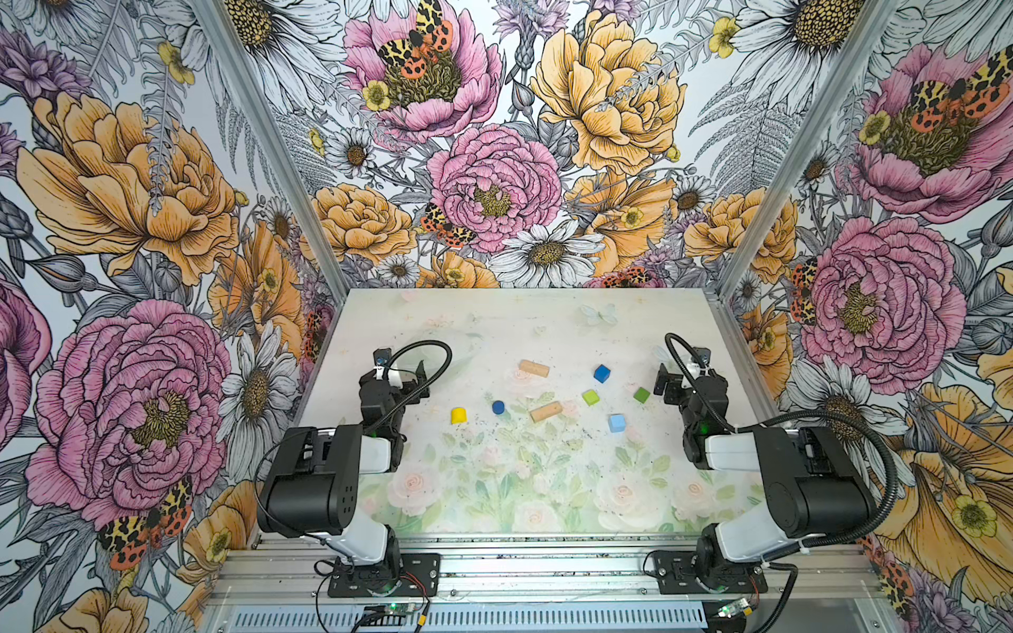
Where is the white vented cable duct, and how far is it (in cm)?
(245, 618), 71.0 cm
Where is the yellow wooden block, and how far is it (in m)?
(458, 415), 0.960 m
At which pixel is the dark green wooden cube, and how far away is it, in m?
(642, 394), 1.009 m
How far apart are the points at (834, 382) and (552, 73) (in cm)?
88.3
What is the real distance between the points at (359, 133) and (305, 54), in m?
0.162
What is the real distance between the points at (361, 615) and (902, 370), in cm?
105.7
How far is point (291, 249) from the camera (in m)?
0.992
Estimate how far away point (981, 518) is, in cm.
59.3
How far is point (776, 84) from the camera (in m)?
0.839
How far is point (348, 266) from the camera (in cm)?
118.7
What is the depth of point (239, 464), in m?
0.804
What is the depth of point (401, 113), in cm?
87.0
